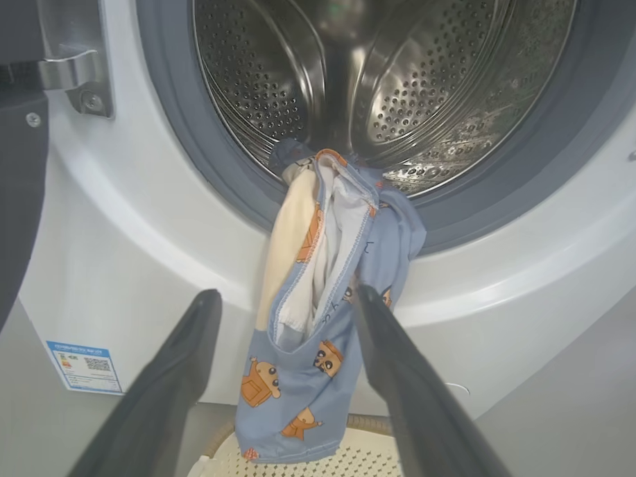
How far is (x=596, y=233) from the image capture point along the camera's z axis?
30.6cm

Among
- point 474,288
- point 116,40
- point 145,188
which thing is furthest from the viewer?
point 474,288

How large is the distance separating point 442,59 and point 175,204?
47.3cm

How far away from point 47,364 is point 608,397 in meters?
0.951

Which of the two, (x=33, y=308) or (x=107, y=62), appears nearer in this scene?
(x=107, y=62)

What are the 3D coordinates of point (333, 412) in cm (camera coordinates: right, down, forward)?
(1.2, 14.7, 29.0)

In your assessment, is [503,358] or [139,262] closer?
[139,262]

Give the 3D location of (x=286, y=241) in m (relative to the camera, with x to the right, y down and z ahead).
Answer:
(-0.026, 0.003, 0.275)

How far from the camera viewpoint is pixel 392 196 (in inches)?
12.68

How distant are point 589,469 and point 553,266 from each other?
443 mm

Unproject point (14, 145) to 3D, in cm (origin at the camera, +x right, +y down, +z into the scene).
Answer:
(-16.0, -4.9, 16.4)

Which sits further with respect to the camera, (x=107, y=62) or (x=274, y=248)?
(x=274, y=248)

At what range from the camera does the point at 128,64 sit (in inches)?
8.01

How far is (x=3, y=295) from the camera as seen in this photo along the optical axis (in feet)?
0.628

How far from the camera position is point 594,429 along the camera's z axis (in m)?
0.592

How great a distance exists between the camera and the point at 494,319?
1.175 ft

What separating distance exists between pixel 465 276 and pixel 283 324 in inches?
7.52

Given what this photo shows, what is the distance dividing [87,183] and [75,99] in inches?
2.39

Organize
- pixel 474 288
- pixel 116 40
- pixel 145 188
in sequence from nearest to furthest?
1. pixel 116 40
2. pixel 145 188
3. pixel 474 288

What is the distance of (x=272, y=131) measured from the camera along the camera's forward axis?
588 millimetres

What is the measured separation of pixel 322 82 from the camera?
53.4 centimetres

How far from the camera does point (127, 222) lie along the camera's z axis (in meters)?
0.267

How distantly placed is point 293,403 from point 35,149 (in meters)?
0.262
